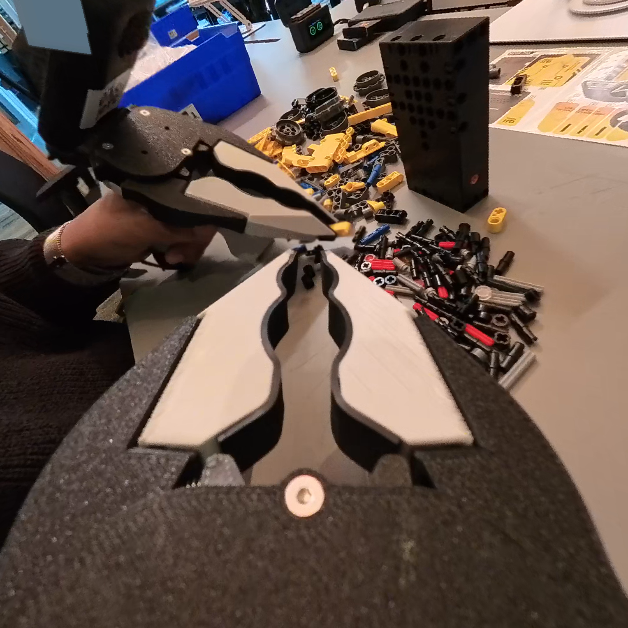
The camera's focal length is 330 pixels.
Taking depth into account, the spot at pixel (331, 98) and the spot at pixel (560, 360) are 14.0 in apart.
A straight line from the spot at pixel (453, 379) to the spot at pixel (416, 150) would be 7.6 in long.
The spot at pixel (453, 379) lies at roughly 3.1 in from the camera.
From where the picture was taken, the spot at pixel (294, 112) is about 16.1 in away.
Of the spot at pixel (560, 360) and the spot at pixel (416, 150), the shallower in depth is the spot at pixel (560, 360).
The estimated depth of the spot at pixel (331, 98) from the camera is 14.3 in.
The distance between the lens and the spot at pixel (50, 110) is 6.9 in.
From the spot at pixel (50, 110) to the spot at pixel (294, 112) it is 12.0 in.
